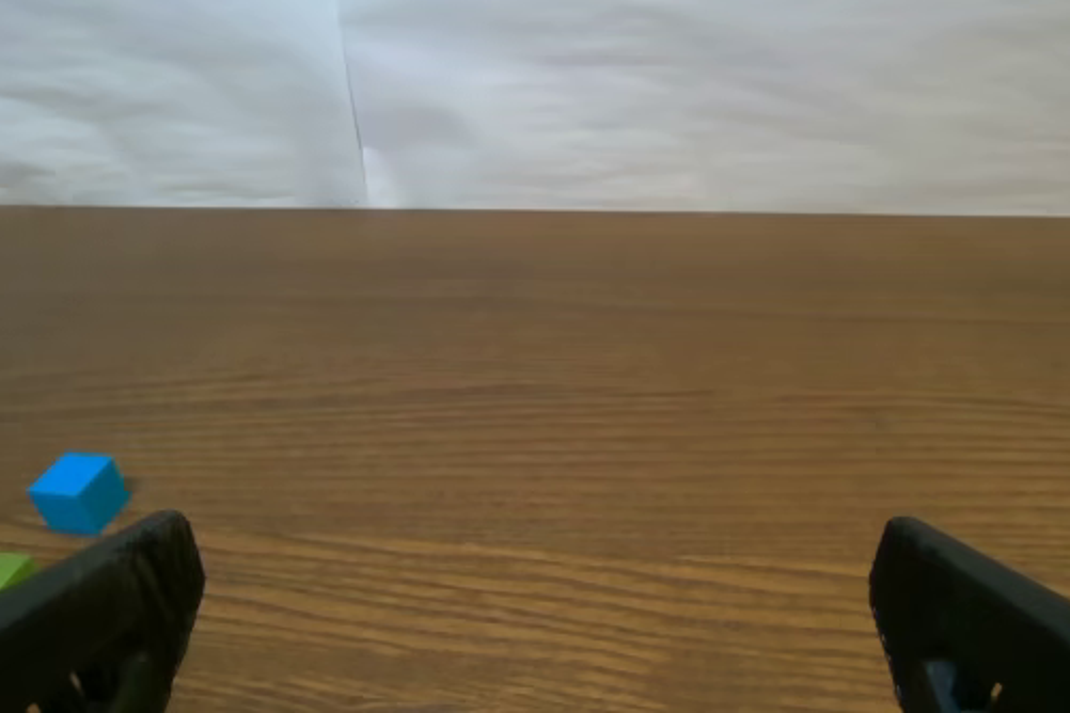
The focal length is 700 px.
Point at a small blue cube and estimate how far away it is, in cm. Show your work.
Position in the image: (80, 496)
Edge pixels: (49, 525), (113, 462)
Apparent size = √((113 − 49)² + (525 − 462)²) = 90 px
Physical size ≈ 4.1 cm
Distance = focal length × physical size ÷ apparent size = 700 × 4.1 ÷ 90 = 31.9 cm
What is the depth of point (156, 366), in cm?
44.5
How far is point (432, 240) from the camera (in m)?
0.586
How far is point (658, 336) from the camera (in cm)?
45.3
